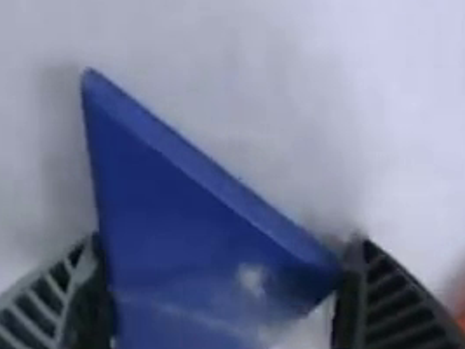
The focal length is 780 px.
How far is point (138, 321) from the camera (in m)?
0.12
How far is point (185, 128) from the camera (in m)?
0.11
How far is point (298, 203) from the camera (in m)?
0.12
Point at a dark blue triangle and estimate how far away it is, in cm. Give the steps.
Location: (211, 271)
Opposite edges: (108, 269), (315, 240)
Apparent span = √((315 - 108)² + (269 - 240)²) = 209 px
Real span ≈ 3.0 cm
Distance = focal length · real span / apparent span = 780 · 3.0 / 209 = 11.2 cm
